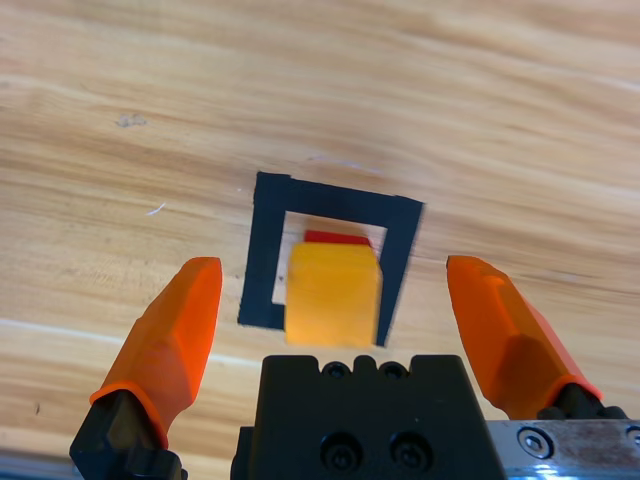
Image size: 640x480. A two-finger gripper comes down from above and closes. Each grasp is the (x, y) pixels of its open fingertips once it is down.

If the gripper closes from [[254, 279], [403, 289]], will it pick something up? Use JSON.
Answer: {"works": true}

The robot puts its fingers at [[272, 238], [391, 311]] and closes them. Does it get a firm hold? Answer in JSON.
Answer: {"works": true}

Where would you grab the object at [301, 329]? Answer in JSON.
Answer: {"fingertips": [[267, 276], [390, 287]]}

